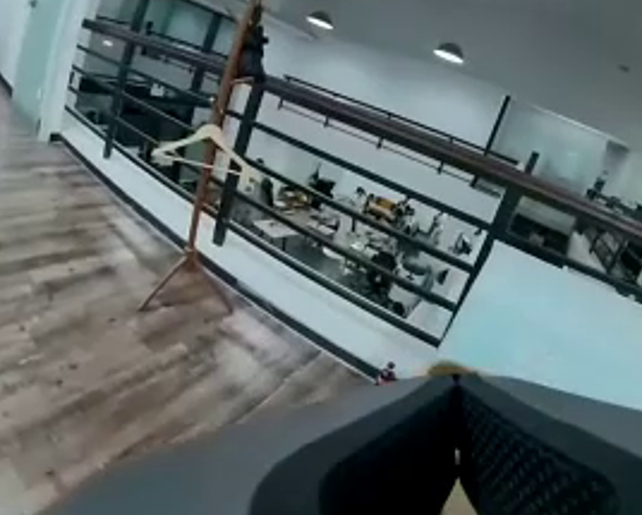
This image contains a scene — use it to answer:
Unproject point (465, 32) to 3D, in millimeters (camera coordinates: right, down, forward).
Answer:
(2283, -3903, 5150)

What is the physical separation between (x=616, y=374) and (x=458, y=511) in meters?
0.447

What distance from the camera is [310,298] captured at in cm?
179.0

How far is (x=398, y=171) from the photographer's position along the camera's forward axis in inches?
264.66

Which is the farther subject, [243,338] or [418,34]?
[418,34]

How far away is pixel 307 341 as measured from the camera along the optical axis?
1622 mm

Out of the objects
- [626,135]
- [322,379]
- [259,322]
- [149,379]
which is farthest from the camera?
[626,135]

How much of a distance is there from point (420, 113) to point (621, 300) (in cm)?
641.6

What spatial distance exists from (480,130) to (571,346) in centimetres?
653.9

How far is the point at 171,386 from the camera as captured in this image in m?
1.251

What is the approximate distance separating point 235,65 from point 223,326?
3.321 ft

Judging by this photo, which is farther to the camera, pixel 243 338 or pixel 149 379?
pixel 243 338

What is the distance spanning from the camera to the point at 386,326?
5.217ft

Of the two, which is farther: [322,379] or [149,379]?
[322,379]

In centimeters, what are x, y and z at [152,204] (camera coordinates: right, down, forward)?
(-100.6, -28.5, 219.8)

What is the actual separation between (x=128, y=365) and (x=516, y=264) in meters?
1.301

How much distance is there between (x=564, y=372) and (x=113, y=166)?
2838 millimetres

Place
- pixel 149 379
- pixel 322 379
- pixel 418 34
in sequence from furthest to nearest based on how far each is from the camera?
pixel 418 34
pixel 322 379
pixel 149 379

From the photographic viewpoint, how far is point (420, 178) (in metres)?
6.541

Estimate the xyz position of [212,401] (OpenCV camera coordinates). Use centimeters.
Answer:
(-37.3, 47.2, 124.3)

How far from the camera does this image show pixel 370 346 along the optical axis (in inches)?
60.60

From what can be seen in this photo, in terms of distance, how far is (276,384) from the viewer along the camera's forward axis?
1.376 m

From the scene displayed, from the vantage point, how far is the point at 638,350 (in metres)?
0.584
